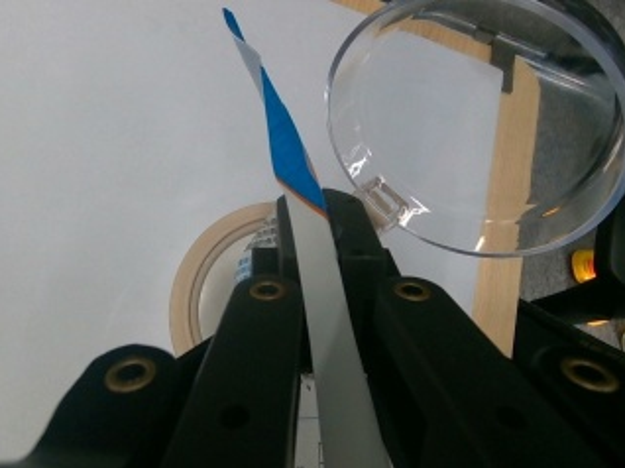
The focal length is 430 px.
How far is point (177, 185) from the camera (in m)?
0.25
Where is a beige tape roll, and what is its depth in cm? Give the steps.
Position in the image: (238, 225)
Edge pixels: (171, 335), (243, 207)
Size in pixels = √((243 - 171)² + (335 - 207)²) = 147 px
Real size ≈ 5.1 cm
Depth = focal length · real size / size in pixels = 430 · 5.1 / 147 = 14.9 cm
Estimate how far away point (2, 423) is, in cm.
20.2
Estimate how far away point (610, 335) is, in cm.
108.8
